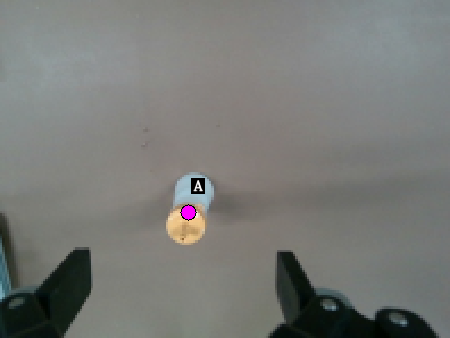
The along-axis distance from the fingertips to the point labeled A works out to 10 inches.
